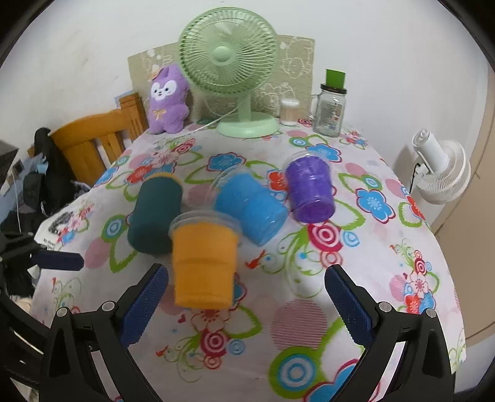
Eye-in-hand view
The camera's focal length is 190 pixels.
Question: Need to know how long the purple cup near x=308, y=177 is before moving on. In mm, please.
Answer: 100 millimetres.

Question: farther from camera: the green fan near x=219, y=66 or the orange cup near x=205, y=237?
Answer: The green fan.

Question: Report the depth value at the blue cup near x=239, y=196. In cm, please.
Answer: 20.9 centimetres.

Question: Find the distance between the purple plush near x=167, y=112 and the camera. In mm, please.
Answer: 463 millimetres.

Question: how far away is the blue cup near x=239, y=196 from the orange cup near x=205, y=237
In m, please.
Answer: 0.068 metres.

